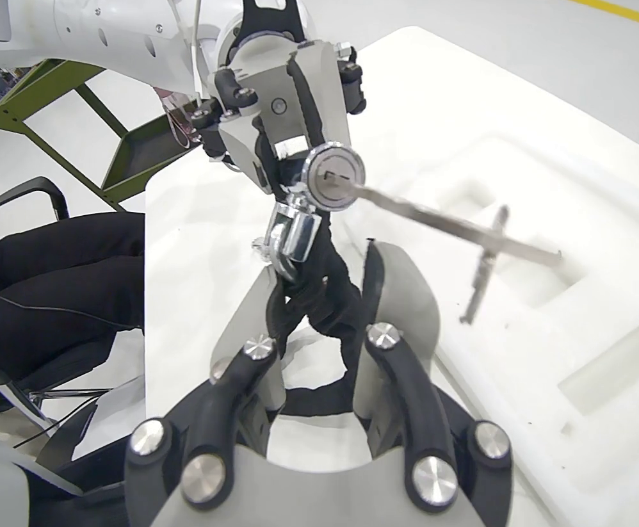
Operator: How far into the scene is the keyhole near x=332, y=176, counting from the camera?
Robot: It's 11.4 cm away.
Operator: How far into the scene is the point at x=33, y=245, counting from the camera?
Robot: It's 67.4 cm away.
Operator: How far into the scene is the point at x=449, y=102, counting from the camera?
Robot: It's 39.5 cm away.
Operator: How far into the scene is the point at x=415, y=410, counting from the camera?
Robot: It's 6.8 cm away.
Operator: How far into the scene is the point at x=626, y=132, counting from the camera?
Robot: It's 94.8 cm away.
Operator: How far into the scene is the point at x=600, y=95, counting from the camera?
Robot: It's 106.3 cm away.
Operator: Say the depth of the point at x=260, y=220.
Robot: Estimated at 42.8 cm.
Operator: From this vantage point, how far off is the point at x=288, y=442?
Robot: Around 26.7 cm.
